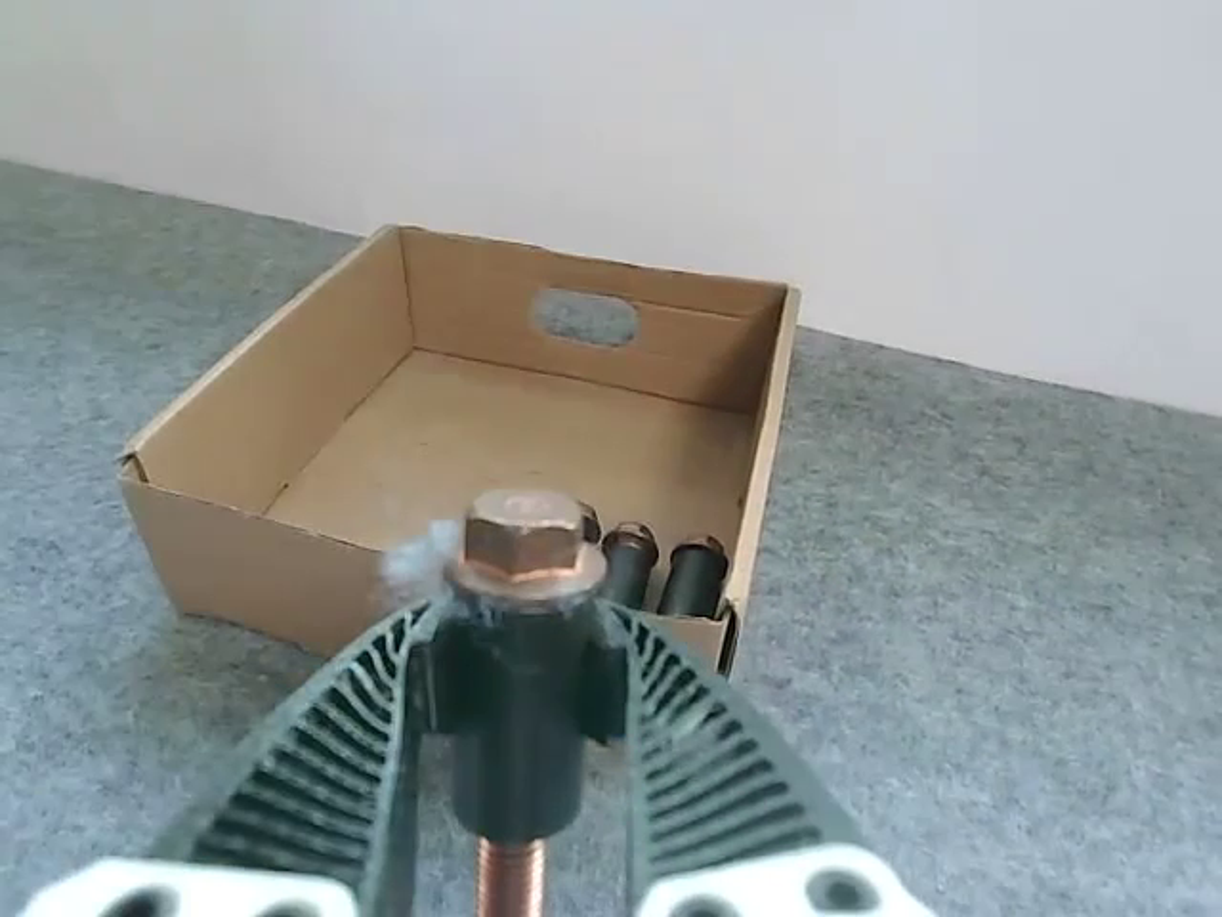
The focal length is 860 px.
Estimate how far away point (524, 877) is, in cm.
12.3
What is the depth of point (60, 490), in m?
0.35
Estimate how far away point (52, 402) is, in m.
0.40
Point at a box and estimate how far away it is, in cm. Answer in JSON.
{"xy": [430, 373], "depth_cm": 40.5}
